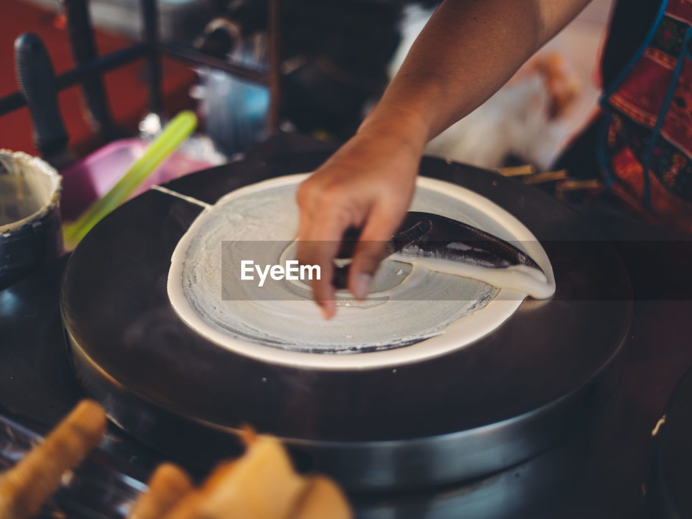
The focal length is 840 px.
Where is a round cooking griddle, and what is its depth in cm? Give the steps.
Position in the image: (345, 404)
Opposite edges: (69, 335), (616, 367)
Size in pixels = sqrt((616 - 69)^2 + (367 - 335)^2) = 548 px
Real size ≈ 32.8 cm
Distance = focal length * real size / size in pixels = 840 * 32.8 / 548 = 50.3 cm
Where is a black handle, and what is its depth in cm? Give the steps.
Position in the image: (40, 93)
Opposite edges: (25, 33), (53, 155)
Size in pixels = sqrt((53 - 25)^2 + (155 - 33)^2) = 125 px
Real size ≈ 11.6 cm
Distance = focal length * real size / size in pixels = 840 * 11.6 / 125 = 78.0 cm
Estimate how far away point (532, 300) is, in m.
0.567
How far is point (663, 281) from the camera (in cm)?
63.6
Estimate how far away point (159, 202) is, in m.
0.658
